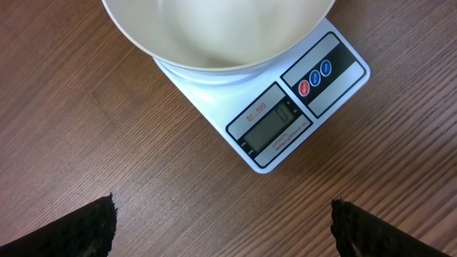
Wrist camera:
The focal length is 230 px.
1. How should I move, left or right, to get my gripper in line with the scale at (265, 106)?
Right
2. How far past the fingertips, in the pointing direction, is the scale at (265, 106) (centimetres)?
14.1 centimetres
